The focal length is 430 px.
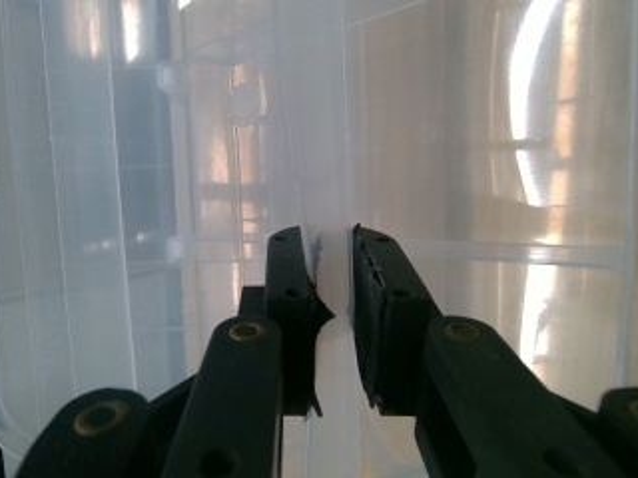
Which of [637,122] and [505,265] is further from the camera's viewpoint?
[505,265]

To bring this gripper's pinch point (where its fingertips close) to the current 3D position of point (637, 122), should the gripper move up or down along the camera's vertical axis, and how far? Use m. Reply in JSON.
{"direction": "up", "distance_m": 0.064}

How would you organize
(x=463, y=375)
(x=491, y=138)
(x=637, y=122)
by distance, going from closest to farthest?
(x=463, y=375) < (x=637, y=122) < (x=491, y=138)

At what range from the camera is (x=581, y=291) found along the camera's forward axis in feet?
0.783

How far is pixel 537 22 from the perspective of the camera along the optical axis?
0.238m

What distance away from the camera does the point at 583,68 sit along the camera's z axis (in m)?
0.231

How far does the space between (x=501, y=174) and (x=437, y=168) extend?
0.036 meters

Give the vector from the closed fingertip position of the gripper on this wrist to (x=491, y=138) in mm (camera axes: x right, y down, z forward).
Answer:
(96, -64, 138)

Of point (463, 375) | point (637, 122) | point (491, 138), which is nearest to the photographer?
point (463, 375)

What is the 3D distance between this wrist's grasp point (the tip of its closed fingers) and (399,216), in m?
0.181

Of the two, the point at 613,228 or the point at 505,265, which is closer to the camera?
the point at 613,228

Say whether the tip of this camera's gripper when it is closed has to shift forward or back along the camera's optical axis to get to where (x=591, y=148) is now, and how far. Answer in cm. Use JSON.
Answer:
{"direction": "forward", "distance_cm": 11.7}

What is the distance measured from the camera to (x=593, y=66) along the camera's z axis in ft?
0.754

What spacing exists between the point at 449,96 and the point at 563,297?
0.129 meters

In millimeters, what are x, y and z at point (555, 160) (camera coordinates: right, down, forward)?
(124, -42, 238)

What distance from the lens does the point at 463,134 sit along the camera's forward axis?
0.259 m

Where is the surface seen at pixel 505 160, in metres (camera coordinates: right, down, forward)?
(0.103, -0.044, 0.249)

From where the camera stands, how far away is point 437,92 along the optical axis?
26.4 centimetres

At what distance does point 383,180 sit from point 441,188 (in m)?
0.039

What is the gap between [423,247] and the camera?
278mm

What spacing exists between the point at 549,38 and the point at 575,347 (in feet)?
0.541

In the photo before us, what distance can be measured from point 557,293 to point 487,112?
10.7cm

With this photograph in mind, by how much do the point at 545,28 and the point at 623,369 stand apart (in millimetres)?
182

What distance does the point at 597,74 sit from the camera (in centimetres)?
22.9

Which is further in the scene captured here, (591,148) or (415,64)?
(415,64)

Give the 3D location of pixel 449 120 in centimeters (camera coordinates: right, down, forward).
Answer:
(7.6, -7.0, 26.2)

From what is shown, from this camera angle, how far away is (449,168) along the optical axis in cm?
26.5
